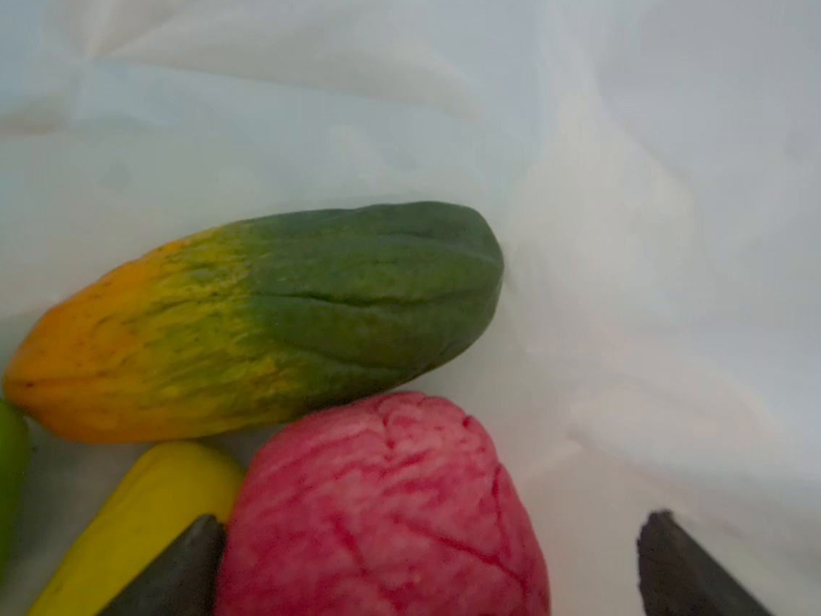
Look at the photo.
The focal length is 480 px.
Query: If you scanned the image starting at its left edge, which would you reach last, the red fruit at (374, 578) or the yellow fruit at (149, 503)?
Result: The red fruit.
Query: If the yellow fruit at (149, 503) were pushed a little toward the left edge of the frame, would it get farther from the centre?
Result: Yes.
